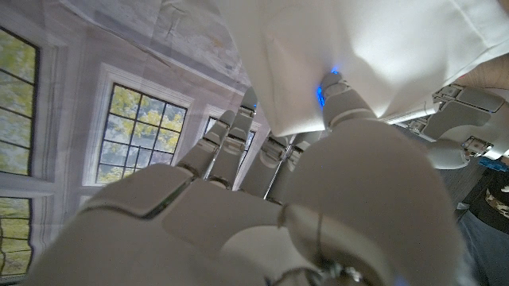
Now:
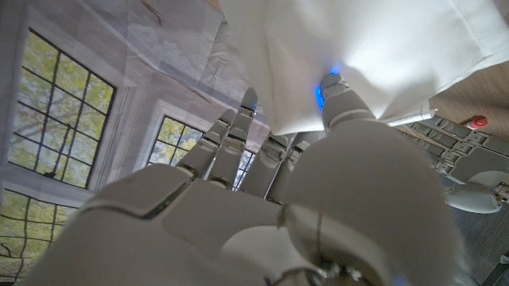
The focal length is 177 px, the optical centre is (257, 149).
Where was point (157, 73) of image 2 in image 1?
[92, 27]
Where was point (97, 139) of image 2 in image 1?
[29, 115]
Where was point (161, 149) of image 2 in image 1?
[116, 124]
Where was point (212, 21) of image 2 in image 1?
out of view
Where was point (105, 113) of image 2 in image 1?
[31, 82]
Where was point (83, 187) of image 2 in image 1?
[25, 174]
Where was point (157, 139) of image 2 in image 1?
[110, 112]
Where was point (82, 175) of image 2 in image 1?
[19, 160]
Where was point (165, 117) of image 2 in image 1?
[115, 86]
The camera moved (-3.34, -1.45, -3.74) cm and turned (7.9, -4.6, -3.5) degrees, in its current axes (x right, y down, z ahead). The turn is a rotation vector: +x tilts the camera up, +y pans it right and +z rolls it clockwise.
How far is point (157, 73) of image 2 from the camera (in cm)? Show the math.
Match in image 1: (92, 27)
Lens distortion: small, but non-square pixels can throw off triangulation
Estimated depth ≈ 44.5 cm
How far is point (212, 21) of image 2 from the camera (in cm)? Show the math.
Match in image 1: out of view, so can't triangulate
Estimated depth ≈ 45.8 cm
